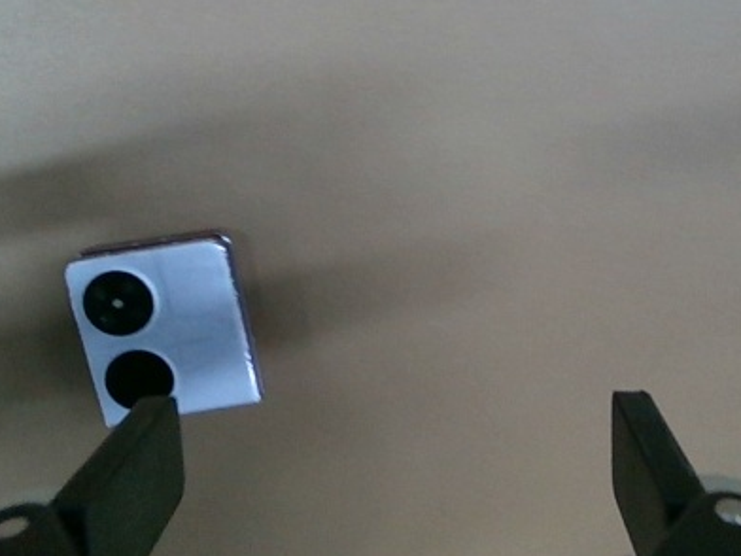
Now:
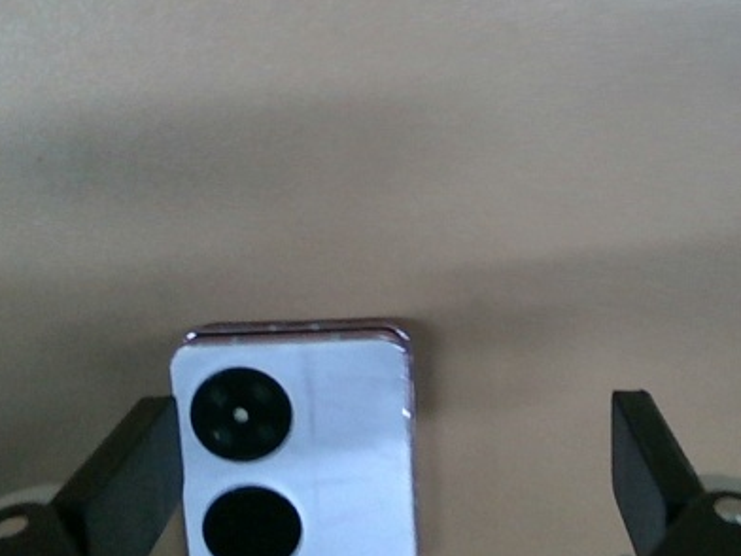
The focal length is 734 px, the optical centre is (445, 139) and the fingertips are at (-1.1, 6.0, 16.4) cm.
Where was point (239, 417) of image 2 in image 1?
[116, 304]
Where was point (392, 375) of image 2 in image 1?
[218, 265]
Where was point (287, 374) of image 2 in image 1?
[145, 272]
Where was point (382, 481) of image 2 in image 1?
[223, 337]
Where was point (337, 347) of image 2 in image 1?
[178, 249]
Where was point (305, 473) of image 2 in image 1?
[169, 338]
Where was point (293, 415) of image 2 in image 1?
[154, 299]
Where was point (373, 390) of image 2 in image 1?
[207, 276]
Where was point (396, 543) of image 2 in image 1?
[241, 379]
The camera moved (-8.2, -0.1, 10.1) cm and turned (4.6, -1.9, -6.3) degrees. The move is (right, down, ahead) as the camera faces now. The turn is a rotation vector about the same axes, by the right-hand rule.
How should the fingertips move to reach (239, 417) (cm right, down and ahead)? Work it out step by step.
Match in image 1: (116, 304)
Lens distortion: small
With the camera's turn undone = (116, 304) rotated by (-4.6, 1.9, 6.3) degrees = (119, 328)
Parallax in x = 119 - 239 = -120 px
Pixels from centre = 119 - 445 = -326 px
Depth = (focal length × move right - pixels from centre × move ahead) / parallax = (734 × (-8.2) - (-326) × 10.1) / (-120) = (-6018.8 - (-3292.6)) / (-120) = -2726.2 / (-120) = 22.7 cm
Right of the camera = (x - centre x) × depth / focal length = (239 - 445) × 22.7 / 734 = -6.4 cm
Down from the camera = (y - centre y) × depth / focal length = (417 - 139) × 22.7 / 734 = 8.6 cm
From the fingertips = (right, down, depth) - fingertips = (-6.4, 8.6, 22.7) - (-1.1, 6.0, 16.4) = (-5.3, 2.6, 6.3) cm
If I closed now, would that point be between the fingertips? no
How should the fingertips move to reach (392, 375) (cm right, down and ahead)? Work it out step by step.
Match in image 1: (218, 265)
Lens distortion: small
With the camera's turn undone = (218, 265) rotated by (-4.6, 1.9, 6.3) degrees = (225, 300)
Parallax in x = 225 - 392 = -167 px
Pixels from centre = 225 - 445 = -220 px
Depth = (focal length × move right - pixels from centre × move ahead) / parallax = (734 × (-8.2) - (-220) × 10.1) / (-167) = (-6018.8 - (-2222)) / (-167) = -3796.8 / (-167) = 22.7 cm
Right of the camera = (x - centre x) × depth / focal length = (392 - 445) × 22.7 / 734 = -1.6 cm
Down from the camera = (y - centre y) × depth / focal length = (375 - 139) × 22.7 / 734 = 7.3 cm
From the fingertips = (right, down, depth) - fingertips = (-1.6, 7.3, 22.7) - (-1.1, 6.0, 16.4) = (-0.5, 1.3, 6.3) cm
If I closed now, would that point be between the fingertips? no
